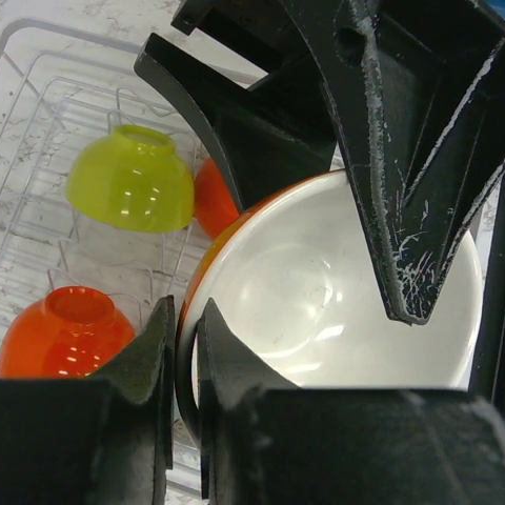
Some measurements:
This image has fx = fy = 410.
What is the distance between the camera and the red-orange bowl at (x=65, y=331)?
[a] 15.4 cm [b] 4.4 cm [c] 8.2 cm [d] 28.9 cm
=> [d] 28.9 cm
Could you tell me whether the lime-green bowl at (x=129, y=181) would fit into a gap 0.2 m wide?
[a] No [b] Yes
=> [b] Yes
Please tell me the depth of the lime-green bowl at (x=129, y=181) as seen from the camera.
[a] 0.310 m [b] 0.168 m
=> [a] 0.310 m
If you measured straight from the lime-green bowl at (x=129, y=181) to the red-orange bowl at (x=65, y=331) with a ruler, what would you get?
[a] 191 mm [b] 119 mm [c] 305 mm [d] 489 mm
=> [b] 119 mm
